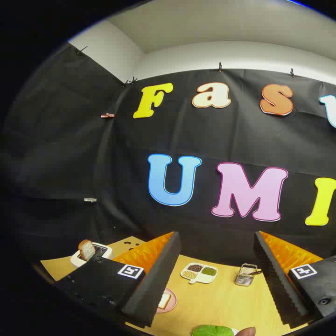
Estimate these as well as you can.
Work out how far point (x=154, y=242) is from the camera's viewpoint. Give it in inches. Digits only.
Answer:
4.9
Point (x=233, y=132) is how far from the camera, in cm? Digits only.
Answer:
67.9
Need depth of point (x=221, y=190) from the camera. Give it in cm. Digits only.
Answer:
68.1
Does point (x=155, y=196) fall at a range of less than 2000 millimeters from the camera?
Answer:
Yes.
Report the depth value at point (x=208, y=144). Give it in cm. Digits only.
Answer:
73.8
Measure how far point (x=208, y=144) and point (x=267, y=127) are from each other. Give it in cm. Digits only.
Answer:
31.4
